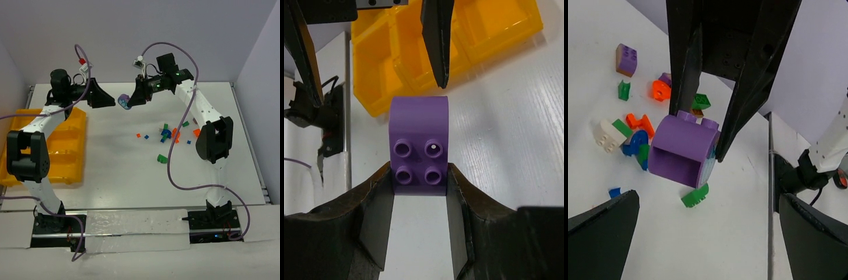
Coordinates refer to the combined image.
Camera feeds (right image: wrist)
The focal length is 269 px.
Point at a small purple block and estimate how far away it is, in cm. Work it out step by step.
Position in the image: (626, 59)
Endpoints: (625, 75), (627, 46)
Apparent size = sqrt((627 - 625)**2 + (75 - 46)**2) = 29 px
Actual size ~ 5.8 cm
Depth = focal length * actual size / apparent size = 269 * 5.8 / 29 = 53.8 cm
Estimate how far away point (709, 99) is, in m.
0.687
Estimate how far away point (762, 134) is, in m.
0.791
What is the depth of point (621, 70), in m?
0.513
